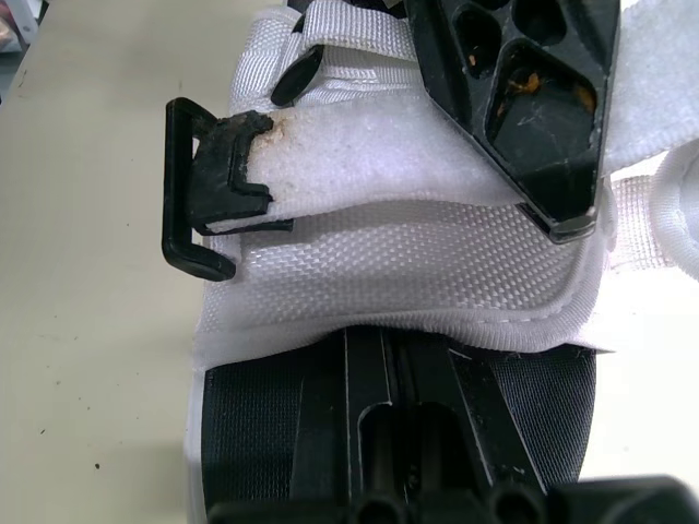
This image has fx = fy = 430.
How far from the point at (417, 223) is the point at (374, 407)?
A. 2 cm B. 3 cm
B. 3 cm
How far away does the point at (471, 405) sit from the point where this was shot?
A. 13 cm B. 2 cm C. 3 cm D. 6 cm
D. 6 cm
Estimate how far from the lens the point at (127, 381) is.
A. 7 cm B. 12 cm
B. 12 cm
